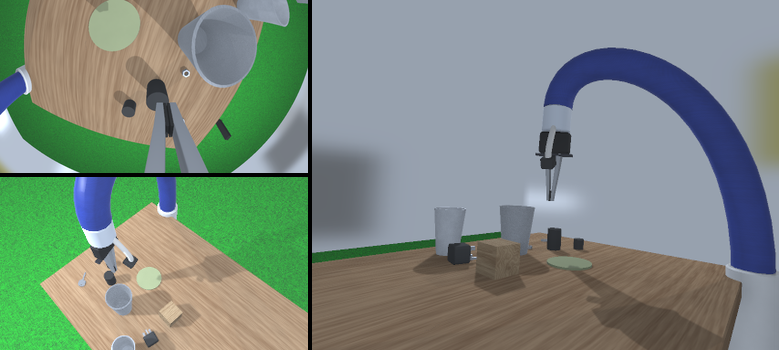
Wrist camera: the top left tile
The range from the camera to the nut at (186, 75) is 20.6 cm.
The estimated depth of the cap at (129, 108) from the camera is 20.8 cm.
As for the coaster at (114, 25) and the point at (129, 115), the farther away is the point at (129, 115).
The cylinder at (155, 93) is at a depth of 16.7 cm.
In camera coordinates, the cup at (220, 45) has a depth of 14.6 cm.
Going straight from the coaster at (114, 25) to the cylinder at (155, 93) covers 13.1 cm.
